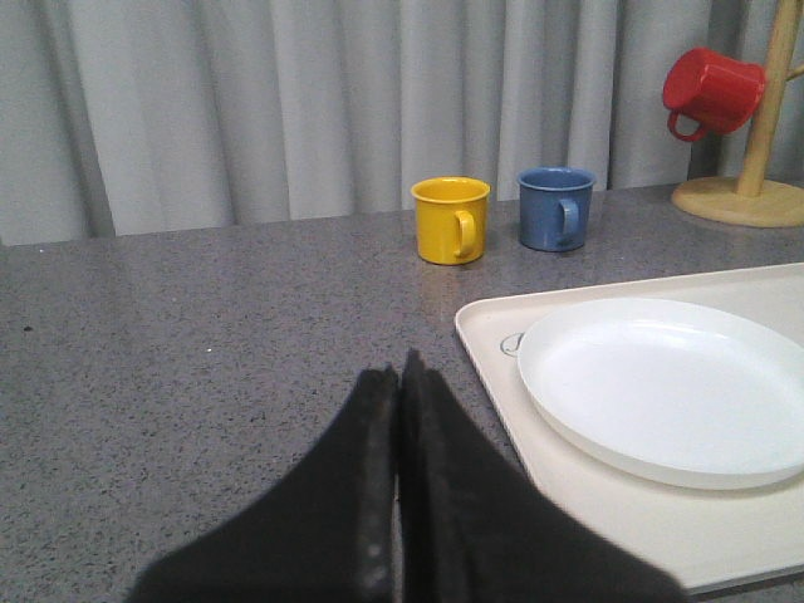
The width across the blue mug at (554, 194) works out to 2.6 inches.
Weighing the red mug at (712, 88) against the tray for camera distance, the nearer is the tray.
Comparing the pale wooden mug tree and the blue mug at (554, 194), the more distant object is the pale wooden mug tree.
To grasp the red mug at (712, 88), the gripper must open about 3.5 inches.
